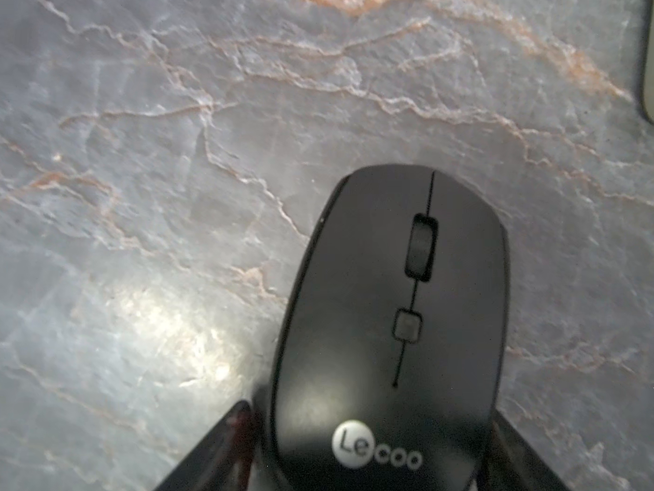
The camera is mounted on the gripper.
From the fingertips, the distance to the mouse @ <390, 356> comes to 3.0 cm.
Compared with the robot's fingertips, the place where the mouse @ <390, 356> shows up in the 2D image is higher.
